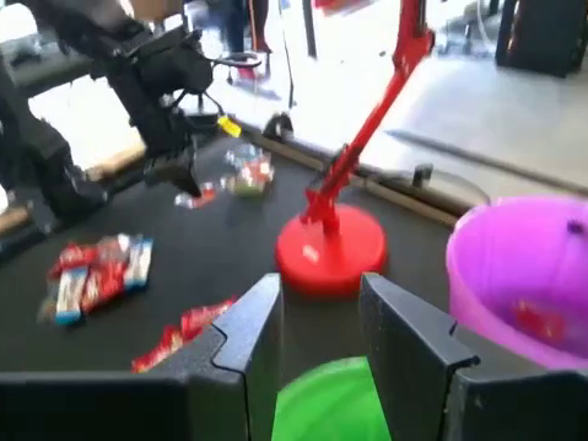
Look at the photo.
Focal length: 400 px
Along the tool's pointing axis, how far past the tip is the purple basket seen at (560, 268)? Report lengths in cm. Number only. 26.3
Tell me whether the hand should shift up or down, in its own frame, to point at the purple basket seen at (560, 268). down
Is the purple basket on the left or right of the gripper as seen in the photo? right
